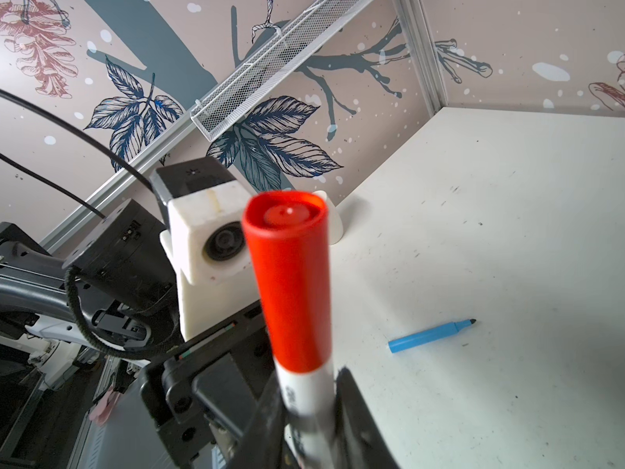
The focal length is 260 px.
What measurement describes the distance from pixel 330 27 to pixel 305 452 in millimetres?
633

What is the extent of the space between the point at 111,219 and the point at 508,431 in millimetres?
405

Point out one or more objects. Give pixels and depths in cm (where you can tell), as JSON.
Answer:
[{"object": "red cap", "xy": [287, 276]}, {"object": "blue pen", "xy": [429, 335], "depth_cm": 36.7}]

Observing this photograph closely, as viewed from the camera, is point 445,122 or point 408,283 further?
point 445,122

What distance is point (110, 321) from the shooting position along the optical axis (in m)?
0.229

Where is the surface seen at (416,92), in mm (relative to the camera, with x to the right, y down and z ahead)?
(292, -371, 735)

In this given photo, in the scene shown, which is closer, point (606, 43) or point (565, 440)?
point (565, 440)

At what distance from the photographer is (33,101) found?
462mm

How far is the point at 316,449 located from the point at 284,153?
0.647 metres

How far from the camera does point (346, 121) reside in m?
0.696

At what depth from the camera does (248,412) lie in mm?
109

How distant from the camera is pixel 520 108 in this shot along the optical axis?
582 millimetres

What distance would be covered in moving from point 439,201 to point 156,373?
20.58 inches

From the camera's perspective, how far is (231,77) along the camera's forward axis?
0.518 m

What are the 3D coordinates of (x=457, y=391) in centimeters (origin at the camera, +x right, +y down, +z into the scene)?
(17.5, 17.7, 32.2)

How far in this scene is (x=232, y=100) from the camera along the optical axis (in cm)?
53.0

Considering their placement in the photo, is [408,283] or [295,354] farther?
[408,283]

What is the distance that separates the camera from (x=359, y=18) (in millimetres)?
608
